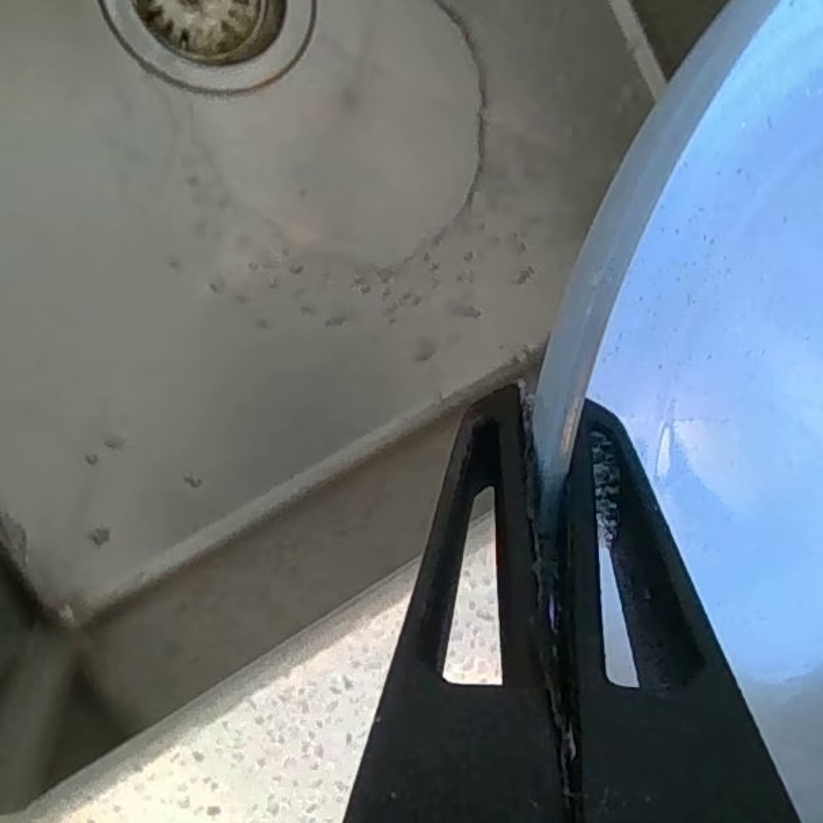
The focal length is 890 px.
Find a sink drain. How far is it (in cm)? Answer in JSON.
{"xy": [208, 14], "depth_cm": 48.9}
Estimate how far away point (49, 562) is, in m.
0.453
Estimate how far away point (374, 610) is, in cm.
29.4
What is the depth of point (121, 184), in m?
0.471
